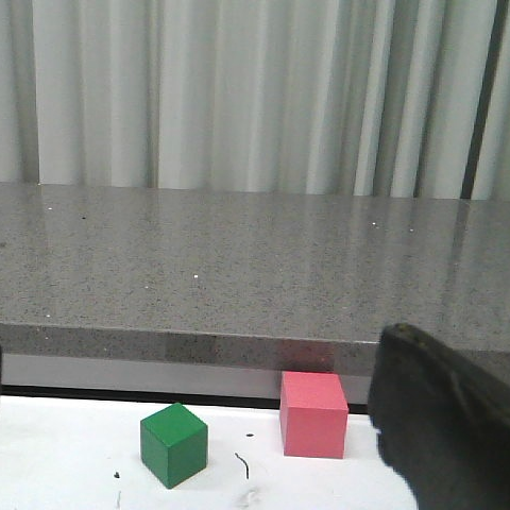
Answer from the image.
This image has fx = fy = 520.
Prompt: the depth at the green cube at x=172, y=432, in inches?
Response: 19.5 inches.

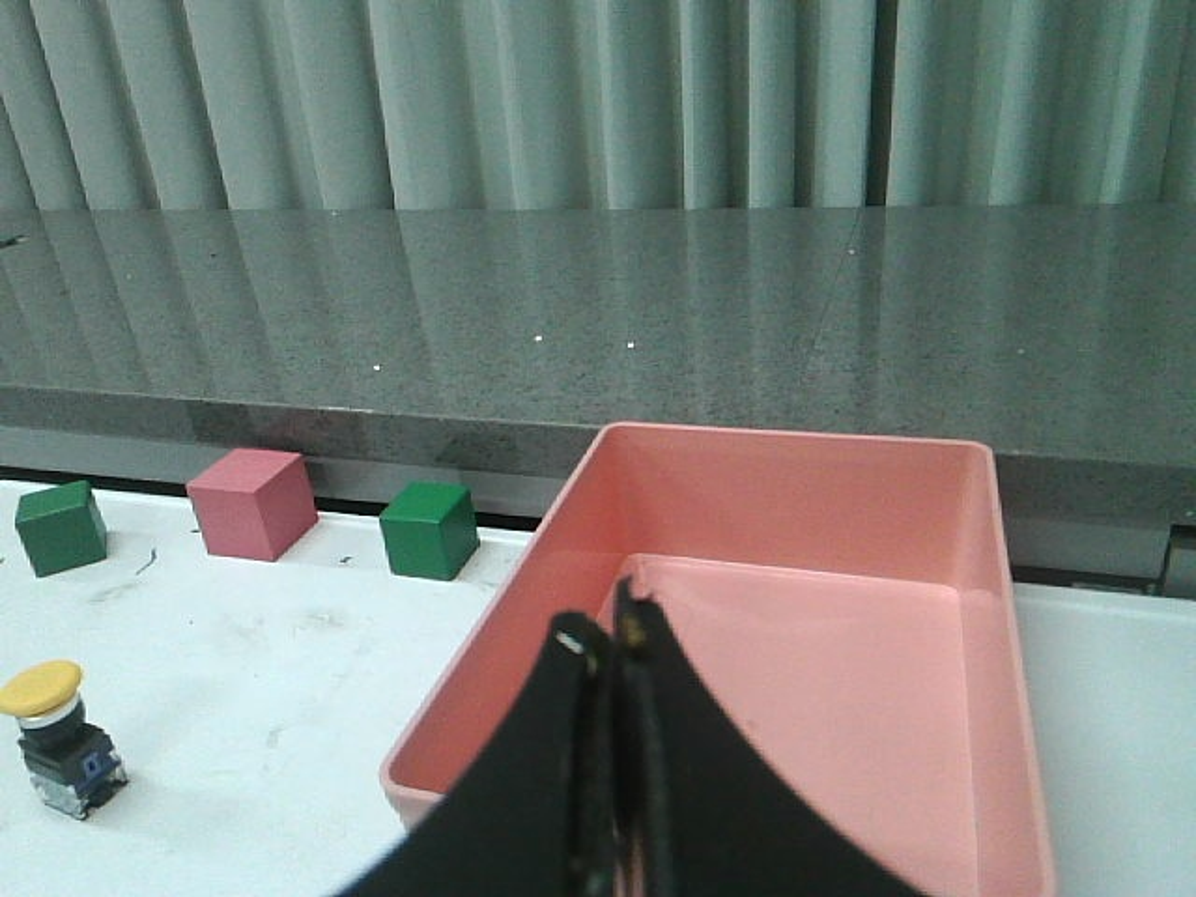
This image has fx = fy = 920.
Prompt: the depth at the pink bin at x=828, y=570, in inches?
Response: 23.9 inches.

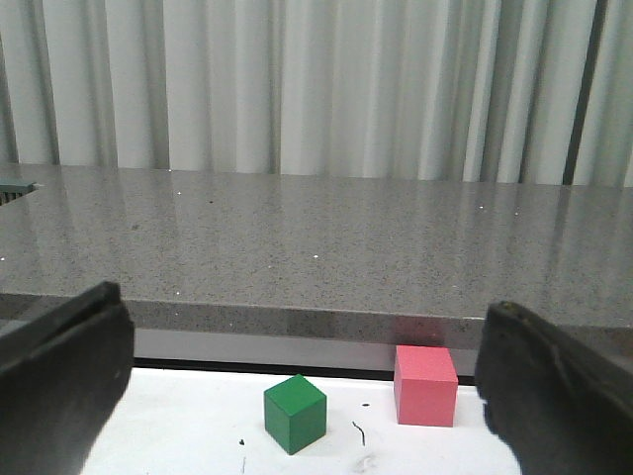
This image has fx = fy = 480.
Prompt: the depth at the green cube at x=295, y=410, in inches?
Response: 19.0 inches.

